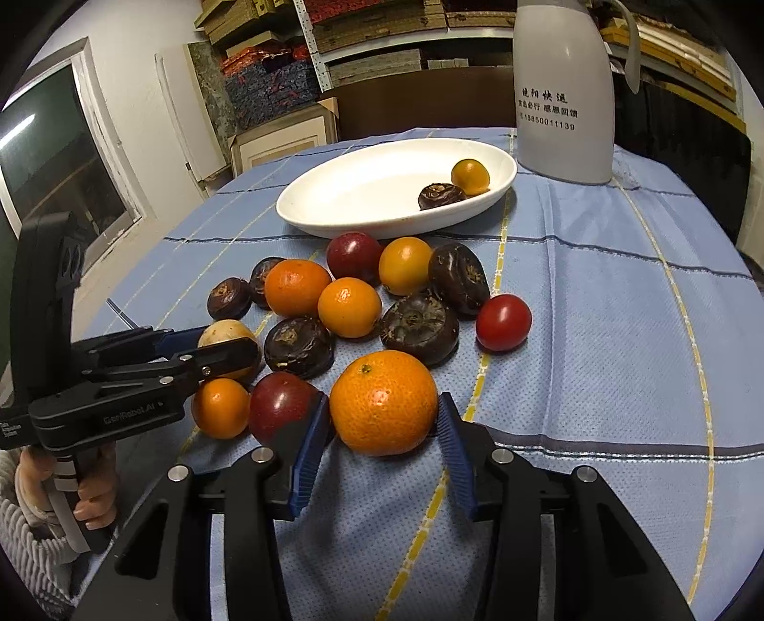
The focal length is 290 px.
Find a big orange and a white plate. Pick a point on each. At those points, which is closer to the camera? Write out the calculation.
Big orange: pixel (383, 400), depth: about 10.7 cm
White plate: pixel (370, 188), depth: about 32.6 cm
Comparison: 10.7 < 32.6
Answer: big orange
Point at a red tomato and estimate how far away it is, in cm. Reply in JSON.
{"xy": [505, 317], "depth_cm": 13.8}
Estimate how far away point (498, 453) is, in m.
0.075
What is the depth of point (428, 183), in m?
0.305
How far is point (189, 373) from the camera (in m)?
0.122
